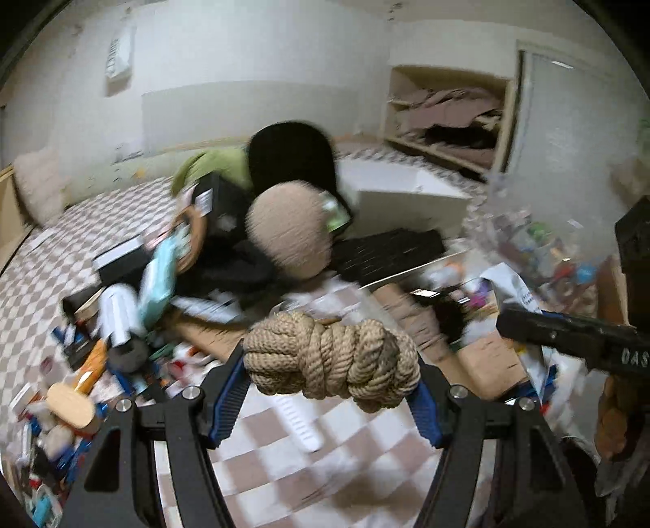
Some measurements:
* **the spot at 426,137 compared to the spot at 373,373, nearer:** spot at 373,373
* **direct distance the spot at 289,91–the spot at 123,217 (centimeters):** 98
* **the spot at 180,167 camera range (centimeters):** 39
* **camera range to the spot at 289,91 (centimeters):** 99
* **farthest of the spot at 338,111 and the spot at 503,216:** spot at 338,111
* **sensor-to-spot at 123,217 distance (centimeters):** 57
